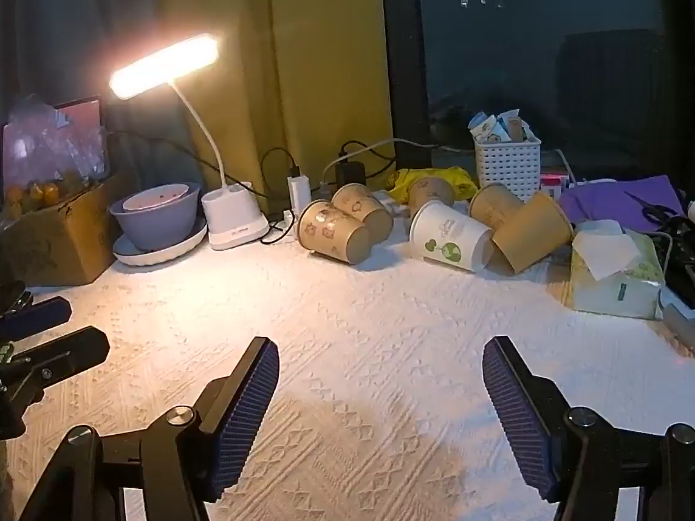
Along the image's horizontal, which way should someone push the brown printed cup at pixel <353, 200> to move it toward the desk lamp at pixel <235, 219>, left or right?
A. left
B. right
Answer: A
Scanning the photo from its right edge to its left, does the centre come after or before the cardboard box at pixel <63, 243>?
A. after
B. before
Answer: B
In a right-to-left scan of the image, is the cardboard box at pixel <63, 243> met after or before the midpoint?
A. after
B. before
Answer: A
